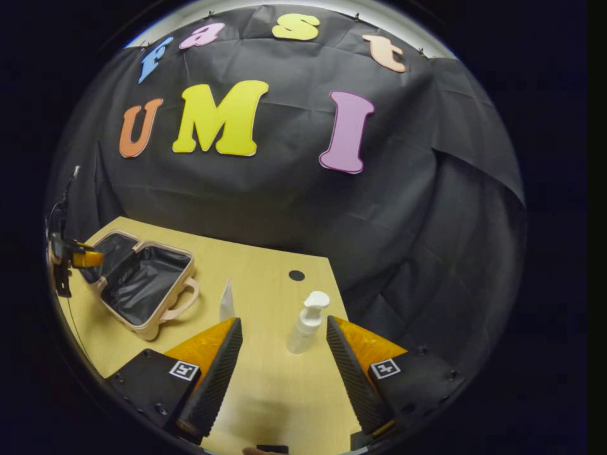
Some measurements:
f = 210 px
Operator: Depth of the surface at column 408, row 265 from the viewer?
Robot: 88.3 centimetres
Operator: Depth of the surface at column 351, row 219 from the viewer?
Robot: 80.5 centimetres
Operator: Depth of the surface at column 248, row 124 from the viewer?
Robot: 62.9 centimetres
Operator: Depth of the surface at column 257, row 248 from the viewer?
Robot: 78.9 centimetres
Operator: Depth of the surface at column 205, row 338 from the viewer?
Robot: 9.9 centimetres
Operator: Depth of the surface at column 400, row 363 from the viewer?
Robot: 6.8 centimetres
